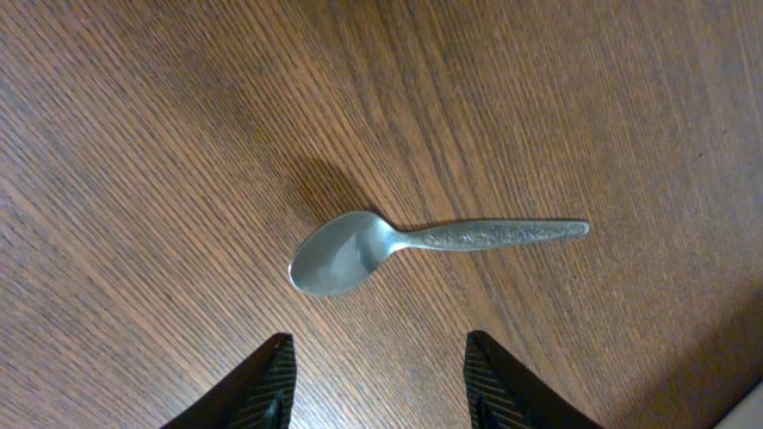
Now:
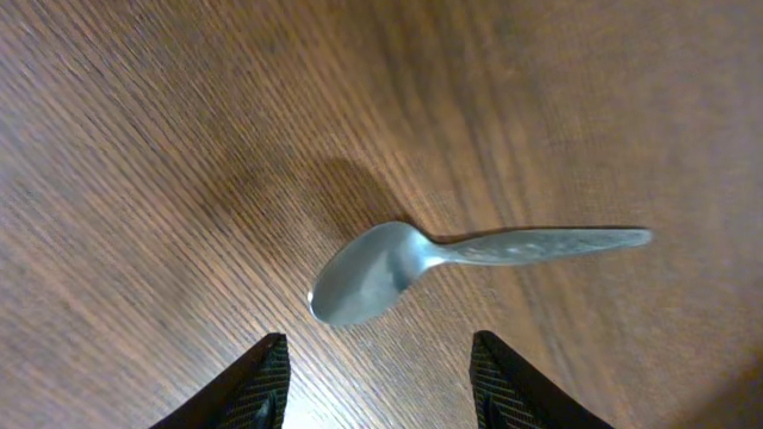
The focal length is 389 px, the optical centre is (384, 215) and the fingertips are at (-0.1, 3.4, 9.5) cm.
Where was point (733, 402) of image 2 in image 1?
[680, 381]
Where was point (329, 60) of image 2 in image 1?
[306, 79]
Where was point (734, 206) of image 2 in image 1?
[664, 201]
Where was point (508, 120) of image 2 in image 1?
[457, 128]
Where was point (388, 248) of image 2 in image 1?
[356, 233]
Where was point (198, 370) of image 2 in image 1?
[199, 338]
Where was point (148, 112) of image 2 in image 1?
[161, 121]
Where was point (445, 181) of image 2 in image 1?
[405, 178]
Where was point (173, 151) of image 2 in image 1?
[180, 153]
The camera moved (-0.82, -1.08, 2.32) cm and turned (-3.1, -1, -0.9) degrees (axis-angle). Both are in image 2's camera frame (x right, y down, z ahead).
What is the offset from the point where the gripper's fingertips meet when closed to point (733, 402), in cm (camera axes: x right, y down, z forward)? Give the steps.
In image 1: (680, 381)
Lens distortion: small
With the camera's turn undone = (680, 381) rotated by (3.1, 1, 0.9) degrees = (682, 363)
Disparity in x = 682 - 733 = -51 px
Pixels from centre = 682 - 384 = 298 px
Depth = (focal length * move right - pixels from centre * move ahead) / disparity = (389 * (-0.82) - 298 * 2.32) / (-51) = (-318.98 - 691.36) / (-51) = -1010.34 / (-51) = 19.8 cm
Right of the camera ~ 18.0 cm
Down from the camera ~ 9.7 cm
Offset = (right, down, depth) - fingertips = (18.0, 9.7, 19.8) - (-0.1, 3.4, 9.5) = (18.1, 6.3, 10.3) cm
If I closed now, would that point be between the fingertips? no
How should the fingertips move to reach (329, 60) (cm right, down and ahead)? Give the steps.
In image 1: (306, 79)
Lens distortion: small
With the camera's turn undone = (306, 79) rotated by (3.1, 1, 0.9) degrees = (314, 54)
Disparity in x = 314 - 329 = -15 px
Pixels from centre = 314 - 384 = -70 px
Depth = (focal length * move right - pixels from centre * move ahead) / disparity = (389 * (-0.82) - (-70) * 2.32) / (-15) = (-318.98 - (-162.4)) / (-15) = -156.58 / (-15) = 10.4 cm
Right of the camera = (x - centre x) * depth / focal length = (329 - 384) * 10.4 / 389 = -1.5 cm
Down from the camera = (y - centre y) * depth / focal length = (60 - 215) * 10.4 / 389 = -4.1 cm
Offset = (right, down, depth) - fingertips = (-1.5, -4.1, 10.4) - (-0.1, 3.4, 9.5) = (-1.4, -7.5, 0.9) cm
If I closed now, would that point be between the fingertips? no
